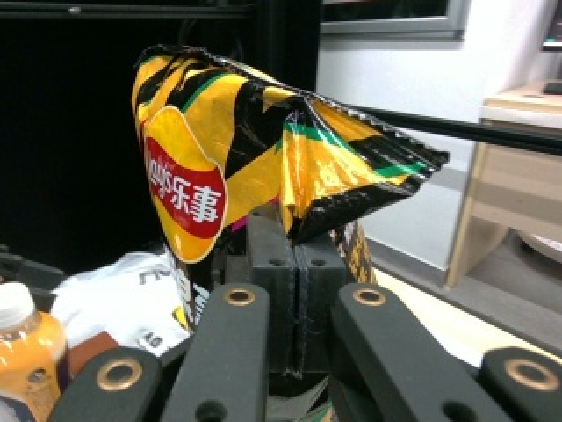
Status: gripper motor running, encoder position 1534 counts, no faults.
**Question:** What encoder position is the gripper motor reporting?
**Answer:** The gripper motor is reporting an encoder position of 1534 counts.

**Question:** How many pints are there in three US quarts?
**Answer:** There are six US pints in three US quarts.

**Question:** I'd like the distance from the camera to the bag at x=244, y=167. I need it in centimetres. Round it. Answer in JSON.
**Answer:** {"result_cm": 12}

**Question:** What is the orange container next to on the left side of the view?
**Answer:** The orange container is next to a crumpled white plastic bag.

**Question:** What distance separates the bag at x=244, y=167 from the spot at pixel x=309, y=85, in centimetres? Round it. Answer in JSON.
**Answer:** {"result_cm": 142}

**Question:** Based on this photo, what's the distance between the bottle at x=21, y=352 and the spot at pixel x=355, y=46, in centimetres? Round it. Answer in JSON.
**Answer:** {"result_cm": 153}

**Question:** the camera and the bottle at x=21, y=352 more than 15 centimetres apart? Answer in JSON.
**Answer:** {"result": true}

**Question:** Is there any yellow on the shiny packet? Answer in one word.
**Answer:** Yes

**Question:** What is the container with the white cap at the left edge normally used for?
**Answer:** It is a bottle, normally used for holding a liquid.

